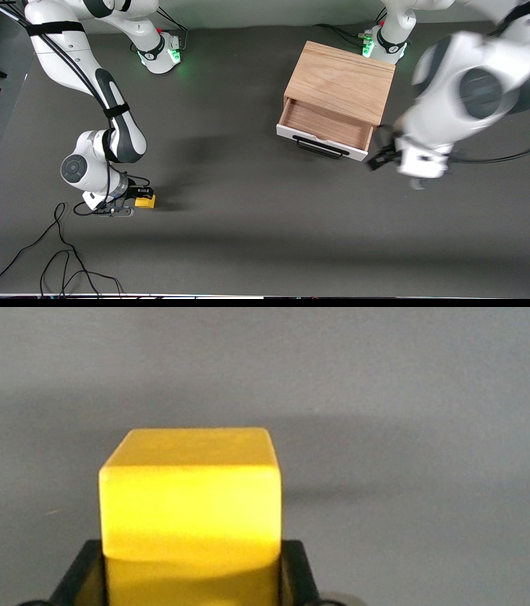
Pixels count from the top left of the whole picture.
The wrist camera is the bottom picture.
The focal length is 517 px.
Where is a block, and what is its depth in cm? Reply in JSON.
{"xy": [191, 490], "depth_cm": 13.6}
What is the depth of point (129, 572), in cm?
13.9
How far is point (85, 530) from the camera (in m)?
0.264
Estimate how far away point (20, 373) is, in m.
0.251
